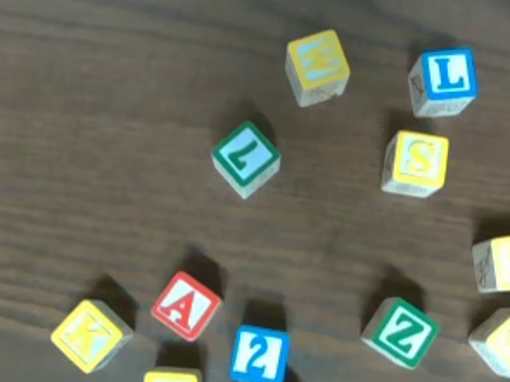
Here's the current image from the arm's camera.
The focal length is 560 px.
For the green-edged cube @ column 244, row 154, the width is 3.3 centimeters.
